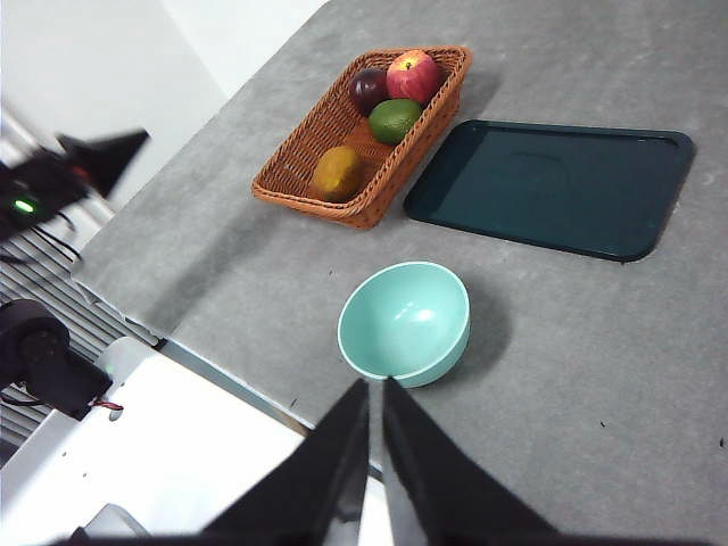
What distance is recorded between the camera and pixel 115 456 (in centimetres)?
54.2

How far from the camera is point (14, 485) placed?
57.0cm

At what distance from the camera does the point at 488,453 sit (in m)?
0.40

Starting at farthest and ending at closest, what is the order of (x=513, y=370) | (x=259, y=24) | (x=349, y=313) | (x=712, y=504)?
(x=259, y=24) → (x=349, y=313) → (x=513, y=370) → (x=712, y=504)

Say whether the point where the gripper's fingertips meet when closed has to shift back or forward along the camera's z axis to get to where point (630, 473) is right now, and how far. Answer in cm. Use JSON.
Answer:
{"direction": "forward", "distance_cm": 23.1}

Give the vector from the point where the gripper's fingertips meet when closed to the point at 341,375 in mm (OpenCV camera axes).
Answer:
(-31, 71, 373)

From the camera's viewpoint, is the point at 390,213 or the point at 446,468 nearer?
the point at 446,468

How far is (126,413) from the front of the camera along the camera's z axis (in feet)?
1.88

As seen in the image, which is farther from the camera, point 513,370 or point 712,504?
point 513,370

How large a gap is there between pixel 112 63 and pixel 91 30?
0.297 feet

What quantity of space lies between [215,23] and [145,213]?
81.0 cm

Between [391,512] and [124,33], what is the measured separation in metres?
1.62

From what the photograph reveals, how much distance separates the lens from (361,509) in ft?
0.35

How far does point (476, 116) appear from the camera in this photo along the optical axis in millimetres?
655

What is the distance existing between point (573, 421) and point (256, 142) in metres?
0.65

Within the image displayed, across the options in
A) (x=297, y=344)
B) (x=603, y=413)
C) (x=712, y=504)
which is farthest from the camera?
(x=297, y=344)

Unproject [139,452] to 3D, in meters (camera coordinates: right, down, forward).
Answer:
(-0.242, 0.187, 0.534)

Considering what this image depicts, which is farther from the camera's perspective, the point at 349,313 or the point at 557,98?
the point at 557,98

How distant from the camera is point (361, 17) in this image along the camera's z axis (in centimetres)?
96.5

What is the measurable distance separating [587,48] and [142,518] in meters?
0.73

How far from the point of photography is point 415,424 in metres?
0.10

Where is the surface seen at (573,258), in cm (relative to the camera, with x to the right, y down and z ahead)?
(18.5, -1.2, 47.5)

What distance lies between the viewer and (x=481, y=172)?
0.58m

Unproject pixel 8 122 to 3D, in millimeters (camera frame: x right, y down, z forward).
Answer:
(-902, -370, 1270)

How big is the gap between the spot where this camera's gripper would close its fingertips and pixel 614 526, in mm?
300

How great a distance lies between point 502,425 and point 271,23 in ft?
3.89

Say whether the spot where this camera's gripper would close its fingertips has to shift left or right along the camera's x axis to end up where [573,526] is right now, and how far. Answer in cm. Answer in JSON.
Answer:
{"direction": "right", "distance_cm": 13.4}
